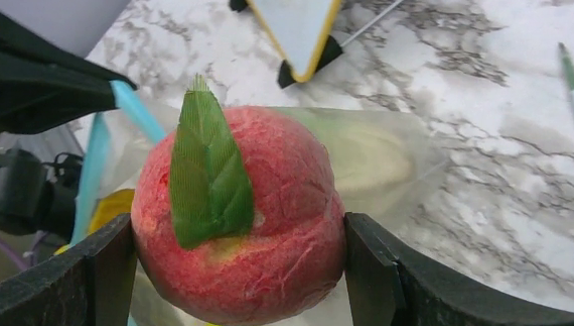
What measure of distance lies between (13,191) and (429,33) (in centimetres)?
46.3

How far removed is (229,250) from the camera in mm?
118

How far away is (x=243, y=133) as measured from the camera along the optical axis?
0.406ft

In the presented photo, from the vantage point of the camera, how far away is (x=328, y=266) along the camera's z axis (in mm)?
126

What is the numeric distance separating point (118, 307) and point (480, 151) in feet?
1.084

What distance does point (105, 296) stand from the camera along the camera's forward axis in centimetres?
10.8

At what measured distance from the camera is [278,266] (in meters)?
0.118

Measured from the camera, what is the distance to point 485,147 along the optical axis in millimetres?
370

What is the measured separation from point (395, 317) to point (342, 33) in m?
0.417

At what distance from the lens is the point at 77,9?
681 millimetres

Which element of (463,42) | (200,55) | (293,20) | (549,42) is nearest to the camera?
(549,42)

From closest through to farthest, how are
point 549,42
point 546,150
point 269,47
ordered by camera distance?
point 546,150
point 549,42
point 269,47

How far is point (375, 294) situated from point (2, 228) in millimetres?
497

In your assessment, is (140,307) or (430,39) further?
(430,39)

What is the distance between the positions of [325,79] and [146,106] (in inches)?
10.80

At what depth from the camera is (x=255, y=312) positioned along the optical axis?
0.121 metres

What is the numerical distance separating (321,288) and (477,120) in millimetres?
304

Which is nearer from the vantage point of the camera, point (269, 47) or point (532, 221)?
point (532, 221)

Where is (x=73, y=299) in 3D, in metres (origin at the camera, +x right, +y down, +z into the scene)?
(-0.046, 0.029, 0.090)

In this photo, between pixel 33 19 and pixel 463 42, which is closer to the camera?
pixel 463 42

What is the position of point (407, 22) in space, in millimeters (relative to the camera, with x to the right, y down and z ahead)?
(119, -140, 443)

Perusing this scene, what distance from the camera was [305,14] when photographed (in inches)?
16.38

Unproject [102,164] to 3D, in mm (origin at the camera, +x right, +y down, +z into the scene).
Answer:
(-123, 1, 284)
